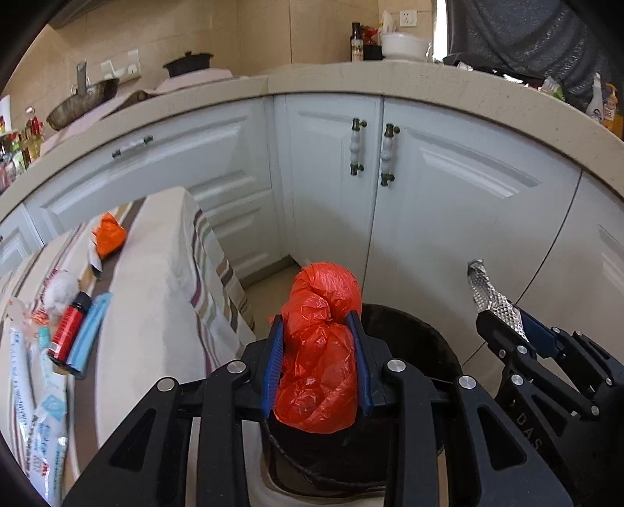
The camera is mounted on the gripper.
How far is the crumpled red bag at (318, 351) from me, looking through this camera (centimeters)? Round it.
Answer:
From where the picture was taken, the crumpled red bag at (318, 351) is about 10 centimeters away.
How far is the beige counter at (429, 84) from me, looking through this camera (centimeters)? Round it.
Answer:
From where the picture was taken, the beige counter at (429, 84) is about 23 centimeters away.
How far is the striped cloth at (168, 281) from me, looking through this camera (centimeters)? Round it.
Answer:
From where the picture was taken, the striped cloth at (168, 281) is about 17 centimeters away.
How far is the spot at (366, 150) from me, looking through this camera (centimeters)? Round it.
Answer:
From where the picture was taken, the spot at (366, 150) is about 42 centimeters away.
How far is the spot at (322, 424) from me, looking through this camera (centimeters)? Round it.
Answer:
From where the picture was taken, the spot at (322, 424) is about 8 centimeters away.
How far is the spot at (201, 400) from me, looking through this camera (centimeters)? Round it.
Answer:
From where the picture was taken, the spot at (201, 400) is about 6 centimeters away.
